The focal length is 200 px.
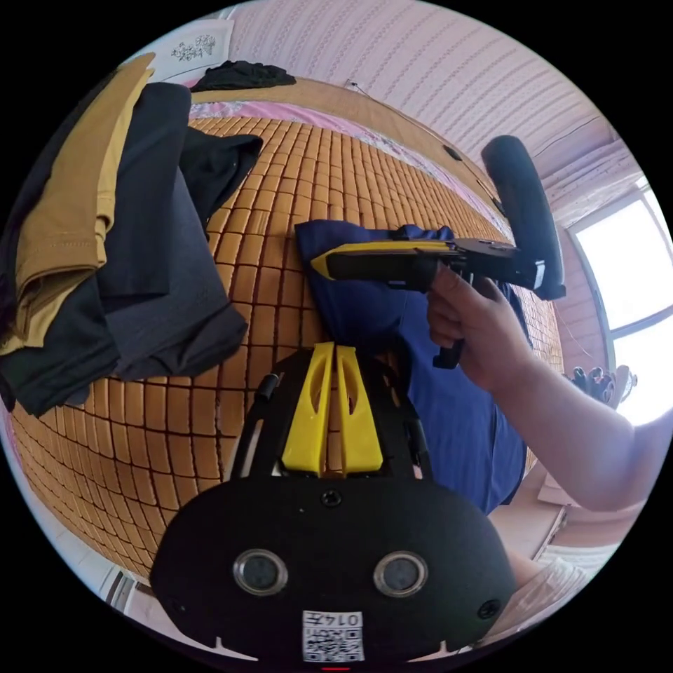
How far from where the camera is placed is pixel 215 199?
14.0cm

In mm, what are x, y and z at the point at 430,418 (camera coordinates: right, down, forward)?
(118, 97, 227)

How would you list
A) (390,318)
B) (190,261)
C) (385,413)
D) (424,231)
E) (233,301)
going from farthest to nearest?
(424,231) → (390,318) → (233,301) → (190,261) → (385,413)

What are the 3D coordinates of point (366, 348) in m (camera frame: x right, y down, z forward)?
(0.031, 0.005, 0.217)

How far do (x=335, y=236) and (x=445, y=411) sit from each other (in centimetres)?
26.8

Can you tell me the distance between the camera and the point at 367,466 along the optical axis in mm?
60

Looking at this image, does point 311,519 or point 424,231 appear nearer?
point 311,519

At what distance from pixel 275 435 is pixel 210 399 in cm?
12.5

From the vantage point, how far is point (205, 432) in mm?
143

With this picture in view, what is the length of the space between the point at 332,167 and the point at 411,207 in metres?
0.179

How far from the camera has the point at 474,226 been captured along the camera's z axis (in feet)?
1.496

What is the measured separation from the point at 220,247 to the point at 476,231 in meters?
0.646

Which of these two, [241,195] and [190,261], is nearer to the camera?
[190,261]

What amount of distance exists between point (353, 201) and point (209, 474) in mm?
398

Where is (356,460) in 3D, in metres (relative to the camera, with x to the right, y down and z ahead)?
(0.006, 0.041, 0.061)

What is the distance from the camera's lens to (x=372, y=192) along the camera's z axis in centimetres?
29.5

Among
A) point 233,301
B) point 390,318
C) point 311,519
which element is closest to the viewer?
point 311,519

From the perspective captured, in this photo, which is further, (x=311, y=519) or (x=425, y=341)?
(x=425, y=341)

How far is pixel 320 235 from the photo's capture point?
0.685 ft

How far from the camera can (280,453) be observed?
0.204ft

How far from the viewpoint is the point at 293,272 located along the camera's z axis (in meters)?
0.207

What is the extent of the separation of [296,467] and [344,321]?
0.546 ft

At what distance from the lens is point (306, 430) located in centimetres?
7.1
